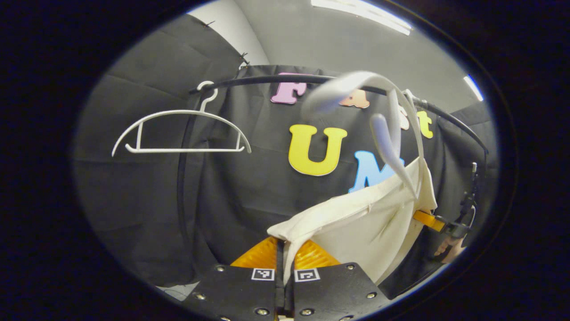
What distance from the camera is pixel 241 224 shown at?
730 millimetres

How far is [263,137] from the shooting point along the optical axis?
81.3cm

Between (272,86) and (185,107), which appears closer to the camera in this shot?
(185,107)

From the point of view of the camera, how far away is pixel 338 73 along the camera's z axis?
876 millimetres

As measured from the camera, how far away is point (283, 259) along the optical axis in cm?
8.9

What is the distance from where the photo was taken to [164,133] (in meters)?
0.535

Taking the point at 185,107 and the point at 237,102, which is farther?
the point at 237,102

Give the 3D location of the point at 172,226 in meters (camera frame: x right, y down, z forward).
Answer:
(-0.645, 0.413, 0.547)

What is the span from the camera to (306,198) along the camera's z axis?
71.5 cm

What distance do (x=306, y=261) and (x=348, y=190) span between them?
689 mm

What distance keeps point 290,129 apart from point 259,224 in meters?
0.635

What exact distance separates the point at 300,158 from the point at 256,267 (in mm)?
704

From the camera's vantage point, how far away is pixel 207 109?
2.548 feet

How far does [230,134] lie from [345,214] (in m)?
0.855

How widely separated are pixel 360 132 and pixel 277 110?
534mm

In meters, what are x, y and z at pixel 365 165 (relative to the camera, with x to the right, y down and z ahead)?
(0.446, 0.013, 0.697)

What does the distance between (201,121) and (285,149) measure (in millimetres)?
571

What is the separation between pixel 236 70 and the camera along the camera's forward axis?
92.7cm

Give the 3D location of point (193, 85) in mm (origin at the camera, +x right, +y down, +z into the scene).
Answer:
(-566, -550, 625)

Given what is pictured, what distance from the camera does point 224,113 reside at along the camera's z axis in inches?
34.05
